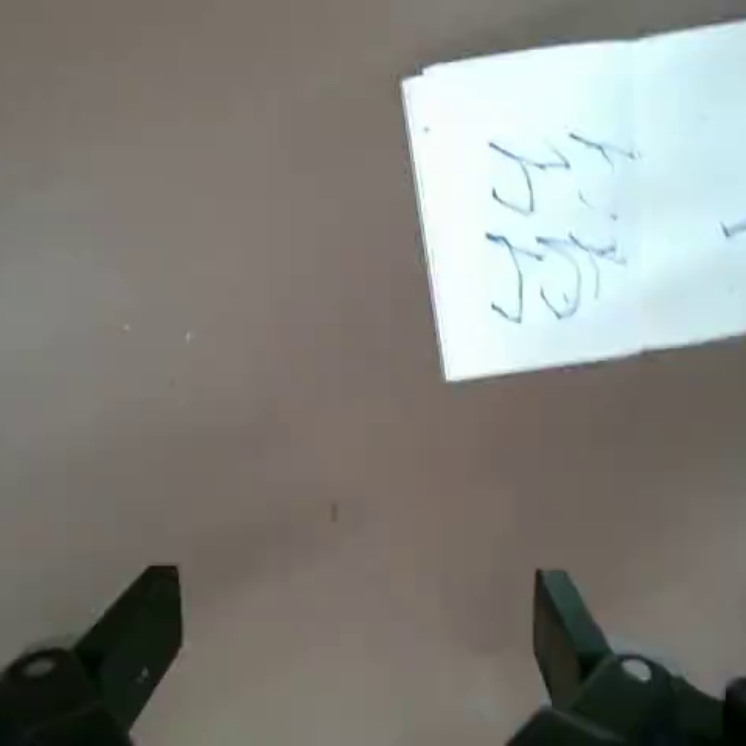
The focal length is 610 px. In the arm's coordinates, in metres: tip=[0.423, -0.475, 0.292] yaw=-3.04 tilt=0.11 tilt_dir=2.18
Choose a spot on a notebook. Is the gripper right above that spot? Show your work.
Notebook: pixel (623, 193)
Going straight down, the gripper lands at: (367, 362)
Error right in the image ≈ 0.178 m
Error up in the image ≈ 0.119 m
Image right, in the arm's axes = (cos(yaw), sin(yaw)) = (cos(-3.04), sin(-3.04)) = (-0.995, -0.101)
Image up, in the arm's axes = (-sin(yaw), cos(yaw)) = (0.101, -0.995)
Move = error right × image right + error up × image up = 0.178 × (-0.995, -0.101) + 0.119 × (0.101, -0.995) = (-0.165, -0.136) m
Target = tip + move = (0.423, -0.475) + (-0.165, -0.136) = (0.258, -0.611) m
Distance to move = √((-0.165)² + (-0.136)²) = 0.214 m
Lined up (within 0.02 m)? 0.214 ≥ 0.02, so no
